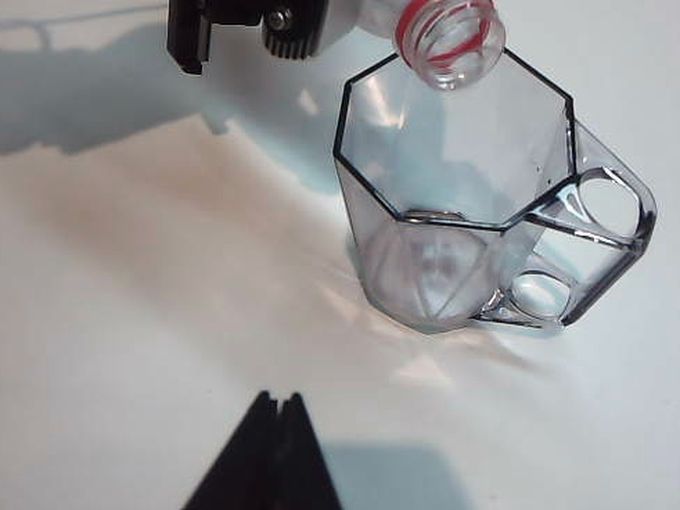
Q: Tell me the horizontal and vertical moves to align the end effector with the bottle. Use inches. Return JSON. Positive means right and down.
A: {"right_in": 1.2, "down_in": -1.0}
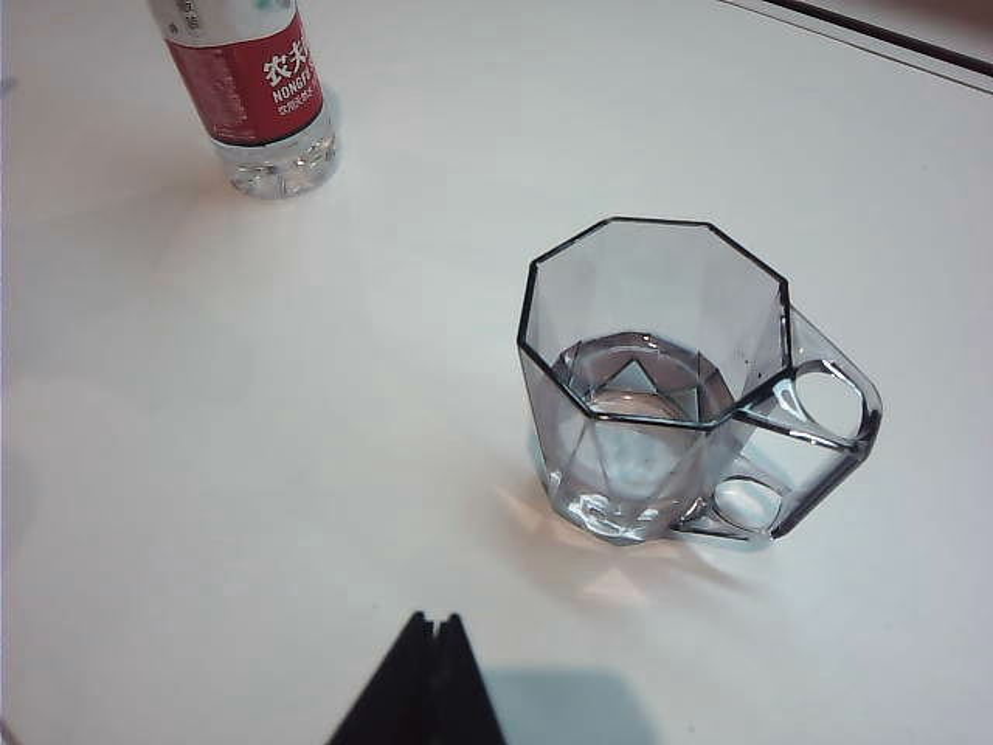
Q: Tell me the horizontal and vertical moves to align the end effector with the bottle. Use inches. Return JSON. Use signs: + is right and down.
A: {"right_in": -4.6, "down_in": -1.4}
